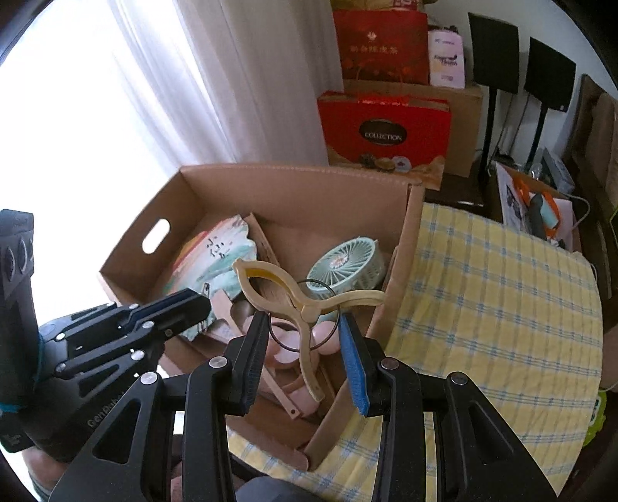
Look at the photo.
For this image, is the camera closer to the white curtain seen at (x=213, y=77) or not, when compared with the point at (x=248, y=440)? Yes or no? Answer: No.
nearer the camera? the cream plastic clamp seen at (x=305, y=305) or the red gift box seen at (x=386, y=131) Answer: cream plastic clamp
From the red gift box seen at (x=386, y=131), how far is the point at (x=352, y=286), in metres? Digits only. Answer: 0.455
